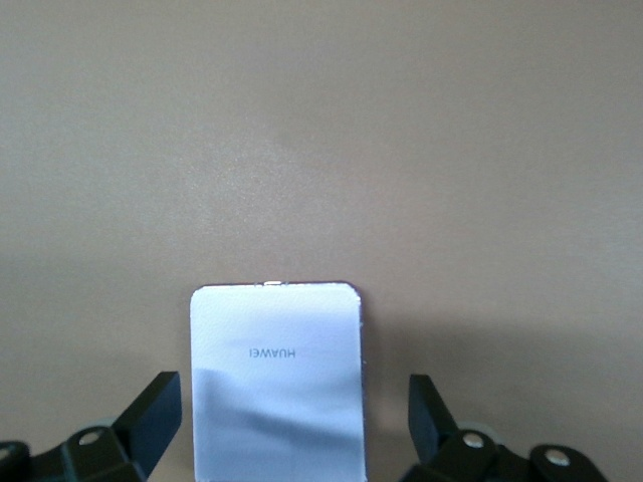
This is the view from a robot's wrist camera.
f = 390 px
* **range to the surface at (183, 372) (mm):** 184
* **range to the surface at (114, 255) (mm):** 190
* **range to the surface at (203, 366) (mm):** 162
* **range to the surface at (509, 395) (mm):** 174
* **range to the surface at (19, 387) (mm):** 188
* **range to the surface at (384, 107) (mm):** 186
